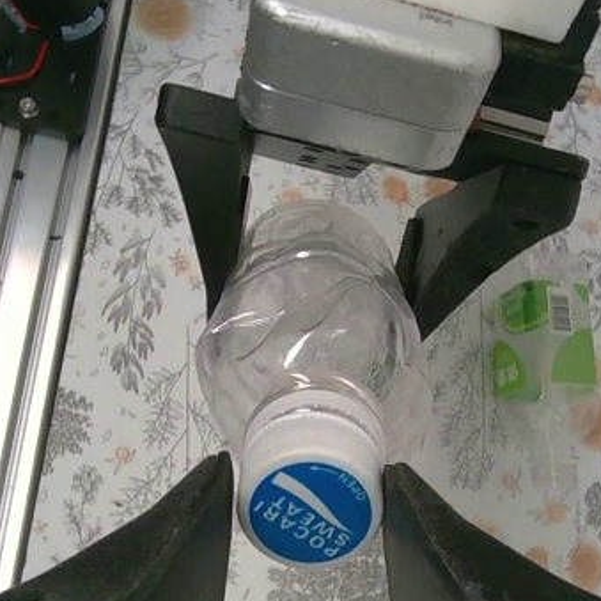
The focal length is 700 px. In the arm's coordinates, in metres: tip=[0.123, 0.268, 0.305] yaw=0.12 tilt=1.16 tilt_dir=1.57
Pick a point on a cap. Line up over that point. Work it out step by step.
Cap: at (311, 497)
Spot straight below the gripper: (305, 476)
Gap right in the image ≈ -0.003 m
Gap up in the image ≈ -0.006 m
Image right, in the arm's axes = (cos(yaw), sin(yaw)) = (cos(0.12), sin(0.12)) = (0.993, 0.120)
Image up, in the arm's axes = (-sin(yaw), cos(yaw)) = (-0.120, 0.993)
Move = gap right × image right + gap up × image up = -0.003 × (0.993, 0.120) + (-0.006) × (-0.120, 0.993) = (-0.002, -0.006) m
Target = tip + move = (0.123, 0.268) + (-0.002, -0.006) = (0.121, 0.262) m
Length of the move = √((-0.002)² + (-0.006)²) = 0.006 m
Already lined up (within 0.02 m)? 0.006 < 0.02, so yes
